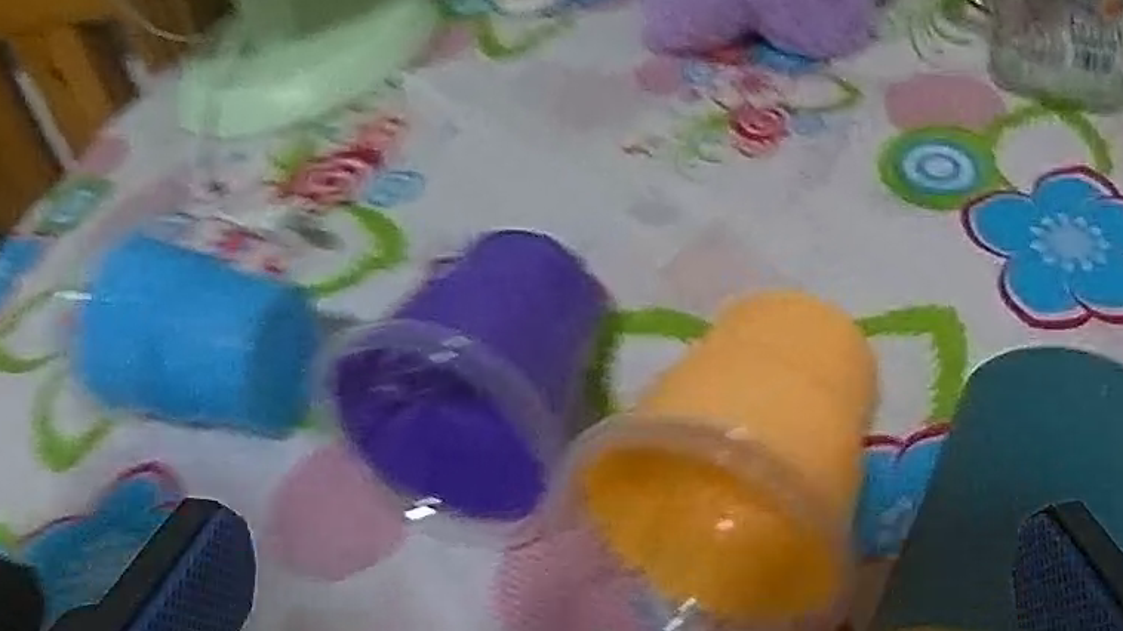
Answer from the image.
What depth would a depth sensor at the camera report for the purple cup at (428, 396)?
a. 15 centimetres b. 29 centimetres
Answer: b.
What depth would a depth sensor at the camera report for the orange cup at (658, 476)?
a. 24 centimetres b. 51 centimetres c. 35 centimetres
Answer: a.
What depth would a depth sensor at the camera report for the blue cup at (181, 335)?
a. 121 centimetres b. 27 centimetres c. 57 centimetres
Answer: b.
